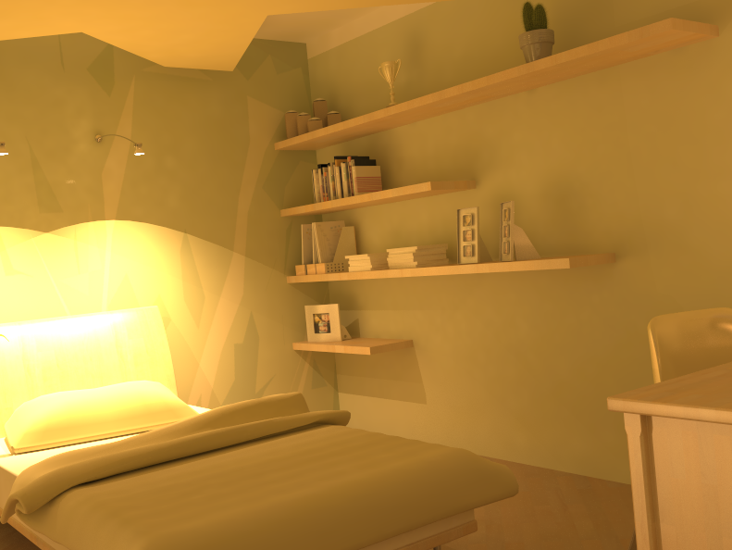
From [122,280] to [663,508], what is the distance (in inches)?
127

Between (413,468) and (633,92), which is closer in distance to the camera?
(413,468)

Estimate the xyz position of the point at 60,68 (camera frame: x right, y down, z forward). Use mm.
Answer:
(-1555, -1053, 4119)

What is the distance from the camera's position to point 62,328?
3995 millimetres

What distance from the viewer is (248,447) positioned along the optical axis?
9.43 feet

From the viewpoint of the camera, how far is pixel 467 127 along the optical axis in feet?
13.3

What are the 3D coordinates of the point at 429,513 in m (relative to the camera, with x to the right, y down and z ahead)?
(0.18, 0.69, 2.39)

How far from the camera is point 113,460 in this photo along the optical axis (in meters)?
2.61

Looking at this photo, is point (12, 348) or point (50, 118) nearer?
point (12, 348)

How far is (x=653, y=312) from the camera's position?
3332mm

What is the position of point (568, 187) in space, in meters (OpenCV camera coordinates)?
(0.88, -0.38, 3.60)

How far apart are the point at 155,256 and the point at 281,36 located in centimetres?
153

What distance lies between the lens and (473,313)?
413cm

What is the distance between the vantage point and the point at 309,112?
5.05 meters

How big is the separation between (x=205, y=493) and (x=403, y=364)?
234 cm

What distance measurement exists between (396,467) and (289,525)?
1.45 feet

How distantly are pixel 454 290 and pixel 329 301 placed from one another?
43.9 inches

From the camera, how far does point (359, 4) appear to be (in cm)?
357

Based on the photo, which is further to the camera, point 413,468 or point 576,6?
point 576,6

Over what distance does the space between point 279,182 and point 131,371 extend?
57.7 inches

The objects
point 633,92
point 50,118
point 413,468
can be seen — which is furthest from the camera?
point 50,118

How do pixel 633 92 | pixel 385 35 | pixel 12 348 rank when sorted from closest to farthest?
pixel 633 92, pixel 12 348, pixel 385 35

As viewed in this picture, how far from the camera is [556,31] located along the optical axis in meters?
3.58
